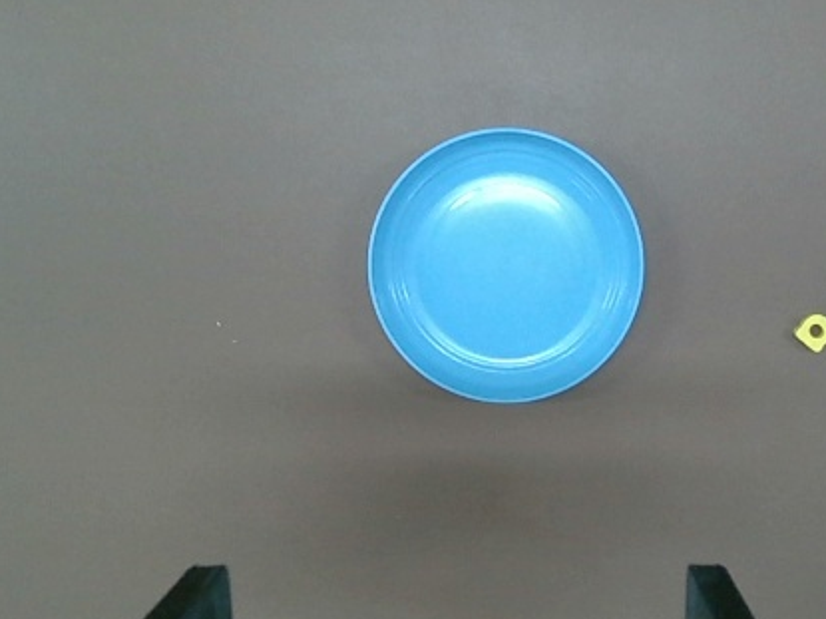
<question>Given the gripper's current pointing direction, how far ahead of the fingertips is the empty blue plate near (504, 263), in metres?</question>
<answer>about 0.413m</answer>
